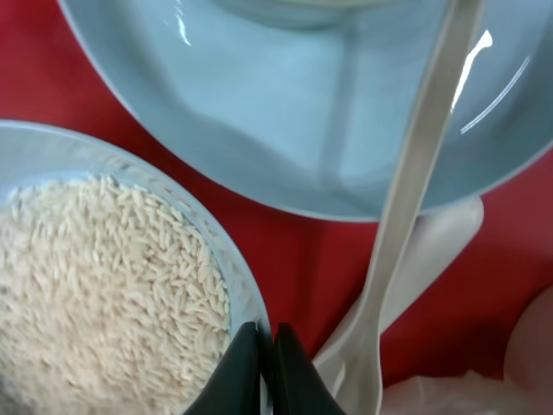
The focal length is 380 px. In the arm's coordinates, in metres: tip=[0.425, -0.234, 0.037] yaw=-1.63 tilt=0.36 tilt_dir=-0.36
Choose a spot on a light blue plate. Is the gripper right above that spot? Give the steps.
Light blue plate: at (275, 104)
Going straight down, the gripper lands at: (260, 313)
Error right in the image ≈ 0.006 m
Error up in the image ≈ 0.064 m
Image right, in the arm's axes = (cos(yaw), sin(yaw)) = (cos(-1.63), sin(-1.63)) = (-0.059, -0.998)
Image up, in the arm's axes = (-sin(yaw), cos(yaw)) = (0.998, -0.059)
Move = error right * image right + error up * image up = 0.006 * (-0.059, -0.998) + 0.064 * (0.998, -0.059) = (0.064, -0.010) m
Target = tip + move = (0.425, -0.234) + (0.064, -0.010) = (0.489, -0.244) m
Length of the move = sqrt(0.064^2 + (-0.010)^2) = 0.065 m
Lined up (within 0.02 m)? 0.065 >= 0.02, so no
